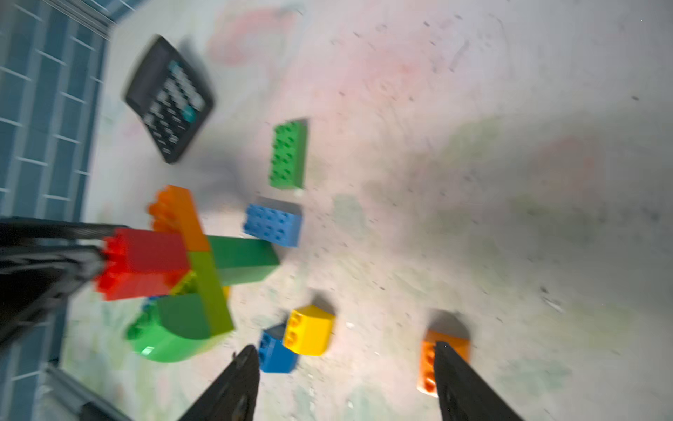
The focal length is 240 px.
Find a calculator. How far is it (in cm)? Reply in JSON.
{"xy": [169, 97], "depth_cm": 38.4}
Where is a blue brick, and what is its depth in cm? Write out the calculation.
Location: (274, 225)
Endpoints: (268, 240), (276, 210)
Apparent size = √((276 - 268)² + (240 - 210)²) = 31 px
Physical size ≈ 3.1 cm
Distance = focal length × physical size / apparent size = 240 × 3.1 / 31 = 24.0 cm
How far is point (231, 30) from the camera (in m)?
0.376
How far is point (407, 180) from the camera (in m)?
0.216
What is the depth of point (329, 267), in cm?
24.0
